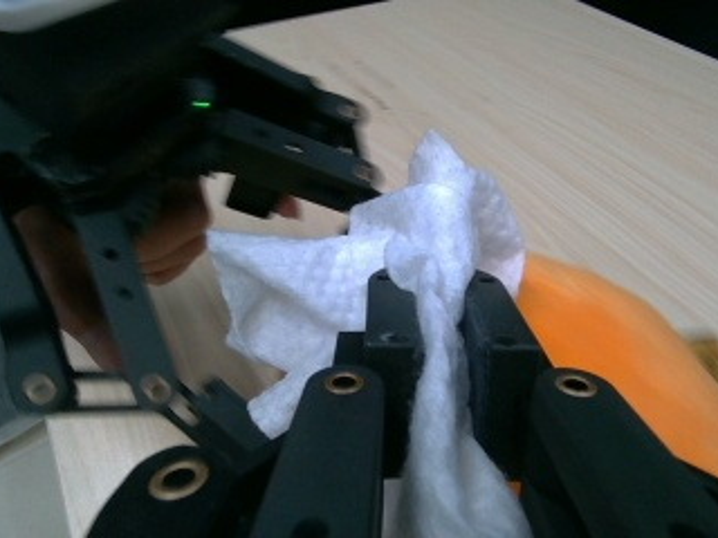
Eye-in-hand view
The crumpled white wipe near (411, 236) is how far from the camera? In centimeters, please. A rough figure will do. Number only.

11

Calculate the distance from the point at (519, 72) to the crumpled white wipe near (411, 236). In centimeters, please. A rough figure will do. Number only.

39

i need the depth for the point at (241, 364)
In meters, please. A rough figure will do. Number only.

0.22

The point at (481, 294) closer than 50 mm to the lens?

no

